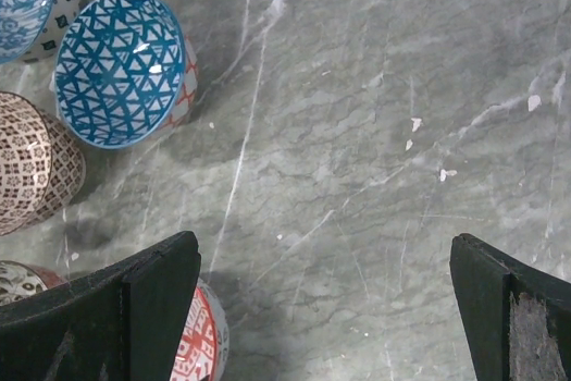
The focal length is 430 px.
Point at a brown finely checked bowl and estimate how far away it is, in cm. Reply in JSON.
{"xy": [22, 160], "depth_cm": 31.8}
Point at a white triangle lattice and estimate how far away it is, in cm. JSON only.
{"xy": [120, 68], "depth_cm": 35.2}
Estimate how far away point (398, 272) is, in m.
0.298
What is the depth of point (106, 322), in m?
0.087
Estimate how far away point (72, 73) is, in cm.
32.9
